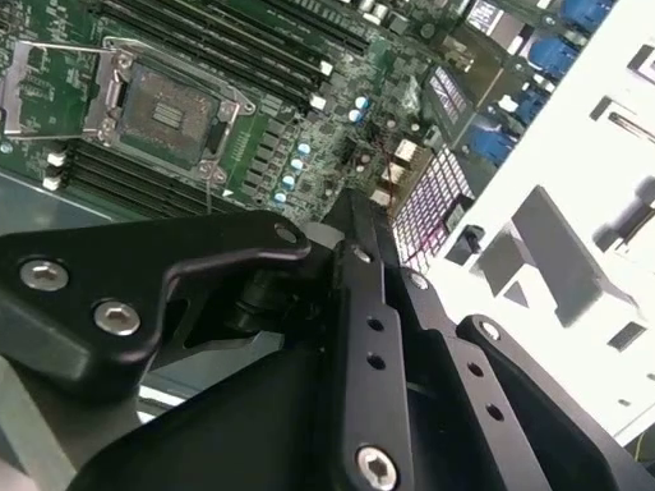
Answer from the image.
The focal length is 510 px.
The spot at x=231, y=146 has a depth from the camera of 352 millimetres.
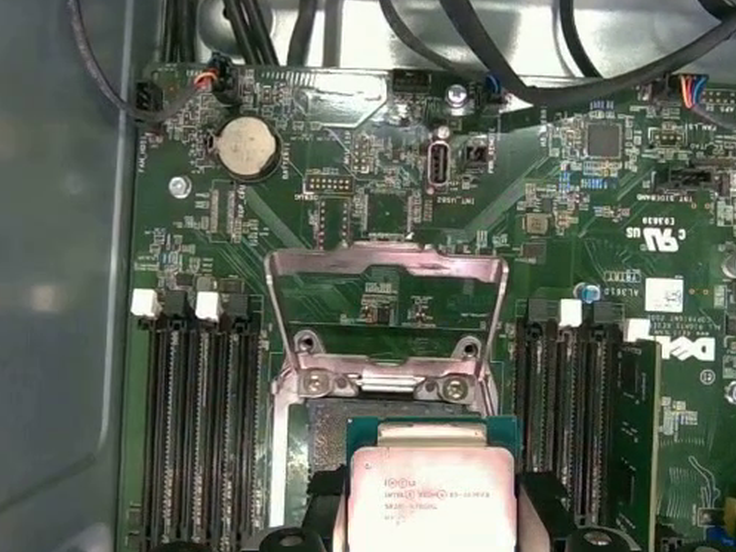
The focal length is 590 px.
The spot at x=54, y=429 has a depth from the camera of 174 millimetres.
